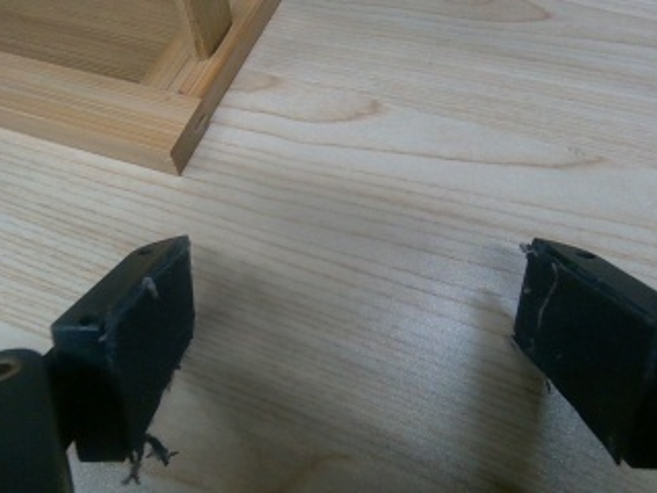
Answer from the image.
(1) I'd like to know which is nearer the camera: the spot at pixel (198, 89) or the spot at pixel (440, 360).
Solution: the spot at pixel (440, 360)
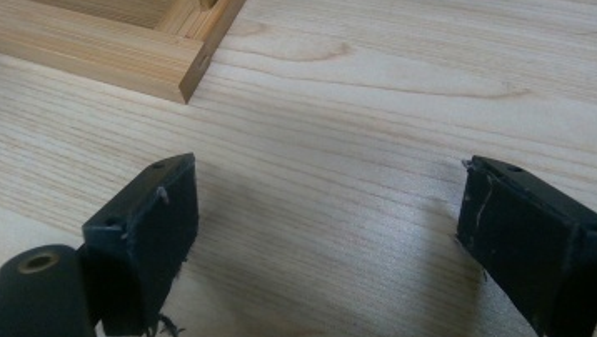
(2) I'd like to know which is nearer the camera: the spot at pixel (227, 152) or the spot at pixel (426, 37).
Solution: the spot at pixel (227, 152)
